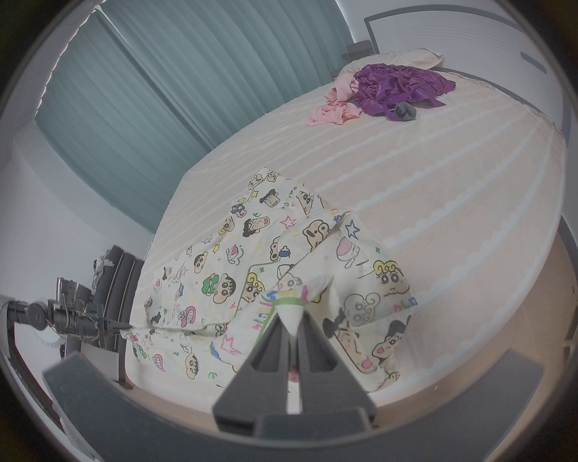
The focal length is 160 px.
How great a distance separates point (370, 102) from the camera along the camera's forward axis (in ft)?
1.130

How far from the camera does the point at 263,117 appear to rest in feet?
3.146

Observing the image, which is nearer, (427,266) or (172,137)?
(427,266)

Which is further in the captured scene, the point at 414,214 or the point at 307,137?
the point at 307,137

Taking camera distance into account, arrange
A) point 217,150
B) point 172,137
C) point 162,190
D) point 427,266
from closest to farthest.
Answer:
point 427,266 < point 217,150 < point 172,137 < point 162,190

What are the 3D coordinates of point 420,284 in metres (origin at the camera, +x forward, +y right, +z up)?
(0.137, 0.146, -0.059)

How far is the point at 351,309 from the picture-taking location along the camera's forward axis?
0.154 meters

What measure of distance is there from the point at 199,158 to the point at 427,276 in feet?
6.212

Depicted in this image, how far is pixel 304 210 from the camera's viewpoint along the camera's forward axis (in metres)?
0.261

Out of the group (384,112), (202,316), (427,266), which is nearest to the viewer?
(427,266)

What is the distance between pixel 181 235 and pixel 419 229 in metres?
0.636

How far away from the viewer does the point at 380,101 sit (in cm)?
32.1

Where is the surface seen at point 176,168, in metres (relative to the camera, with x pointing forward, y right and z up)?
(1.432, -1.244, 0.695)

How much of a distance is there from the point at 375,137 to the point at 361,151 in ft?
0.219

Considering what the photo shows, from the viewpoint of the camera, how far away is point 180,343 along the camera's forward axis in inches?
7.99

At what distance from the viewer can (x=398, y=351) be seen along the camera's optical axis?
0.111 metres

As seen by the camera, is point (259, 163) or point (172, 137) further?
point (172, 137)

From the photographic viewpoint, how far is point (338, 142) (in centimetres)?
35.2

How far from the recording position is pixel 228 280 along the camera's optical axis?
0.256 metres

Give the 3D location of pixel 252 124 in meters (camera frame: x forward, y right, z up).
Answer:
(0.954, -0.254, 0.747)

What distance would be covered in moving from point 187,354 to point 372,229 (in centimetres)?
35.2

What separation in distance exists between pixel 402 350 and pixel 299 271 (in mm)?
154

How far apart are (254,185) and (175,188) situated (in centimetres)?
182.4
